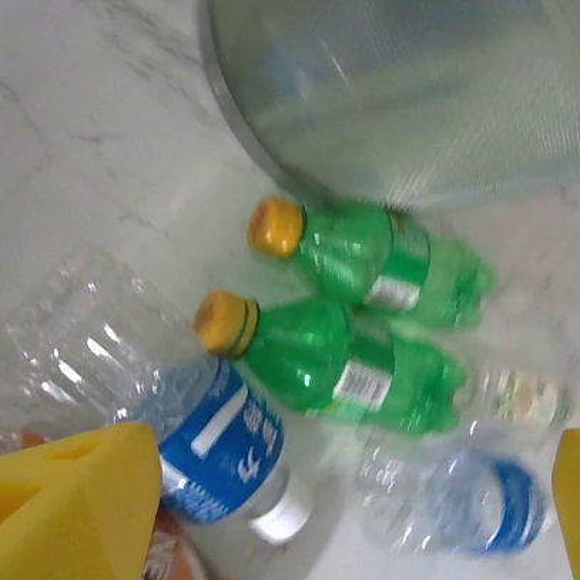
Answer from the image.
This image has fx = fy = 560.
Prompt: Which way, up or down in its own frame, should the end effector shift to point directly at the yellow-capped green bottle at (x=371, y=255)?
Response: down

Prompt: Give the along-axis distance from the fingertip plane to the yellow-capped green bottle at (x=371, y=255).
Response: 7.7 in

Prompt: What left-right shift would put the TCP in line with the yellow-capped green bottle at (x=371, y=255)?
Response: right 0.2 in

